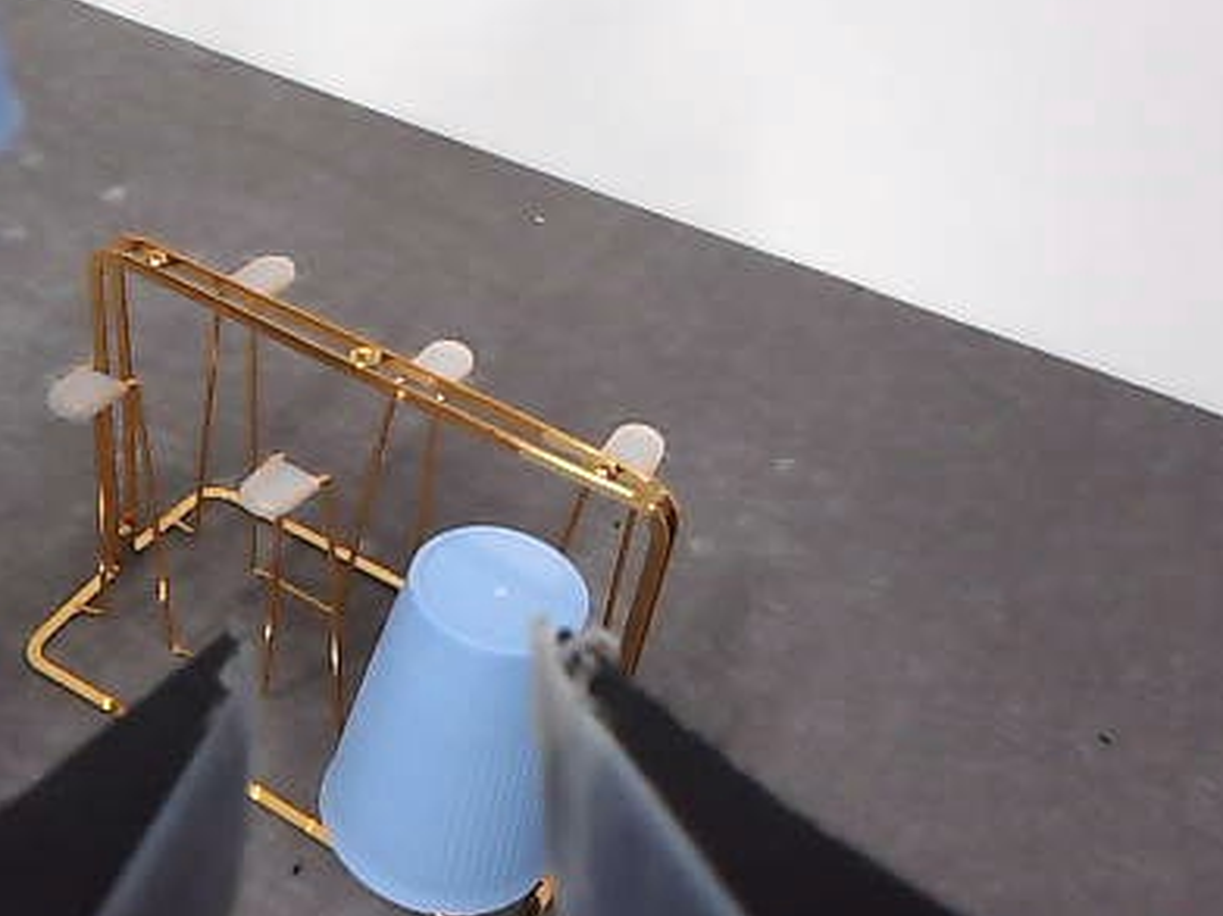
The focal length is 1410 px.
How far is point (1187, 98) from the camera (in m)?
0.703
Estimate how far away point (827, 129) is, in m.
0.800
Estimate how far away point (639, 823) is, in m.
0.099
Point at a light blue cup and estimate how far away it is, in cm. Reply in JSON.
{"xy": [433, 814], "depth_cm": 43.2}
